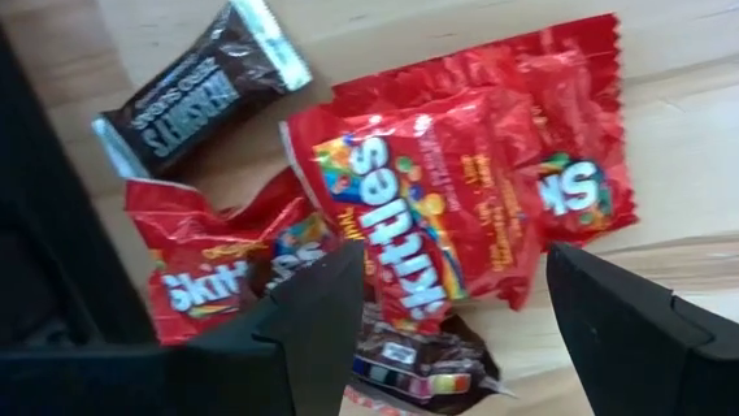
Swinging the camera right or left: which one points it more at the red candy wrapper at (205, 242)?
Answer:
Left.
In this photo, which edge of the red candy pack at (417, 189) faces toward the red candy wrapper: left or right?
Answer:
Left.
